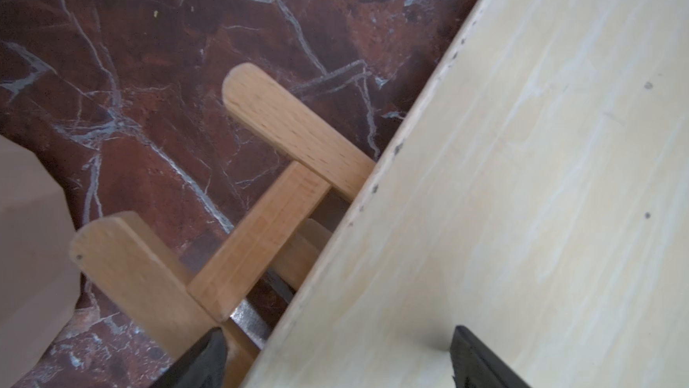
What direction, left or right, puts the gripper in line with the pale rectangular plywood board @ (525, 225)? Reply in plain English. Horizontally, the pale rectangular plywood board @ (525, 225) is offset from the gripper to the right.
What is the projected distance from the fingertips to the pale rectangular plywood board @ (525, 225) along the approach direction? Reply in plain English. The pale rectangular plywood board @ (525, 225) lies ahead of the gripper tips, along the gripper axis, by 28 mm.
